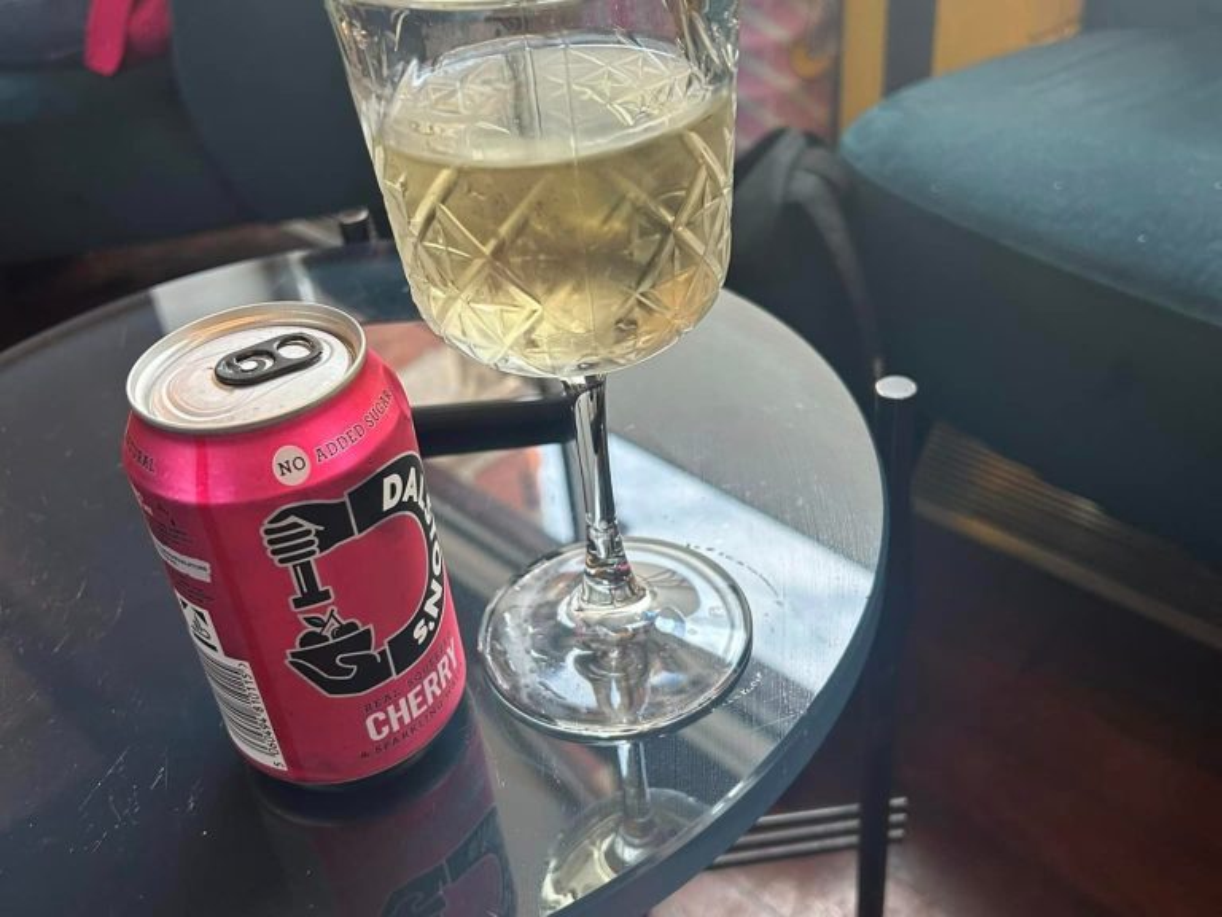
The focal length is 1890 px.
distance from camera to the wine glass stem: 20.0 inches
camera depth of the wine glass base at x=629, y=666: 19.9 inches
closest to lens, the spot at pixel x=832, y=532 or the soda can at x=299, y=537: The soda can at x=299, y=537
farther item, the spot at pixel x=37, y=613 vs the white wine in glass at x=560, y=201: The spot at pixel x=37, y=613
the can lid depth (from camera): 16.8 inches
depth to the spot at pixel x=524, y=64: 16.8 inches
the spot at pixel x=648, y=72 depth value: 17.3 inches
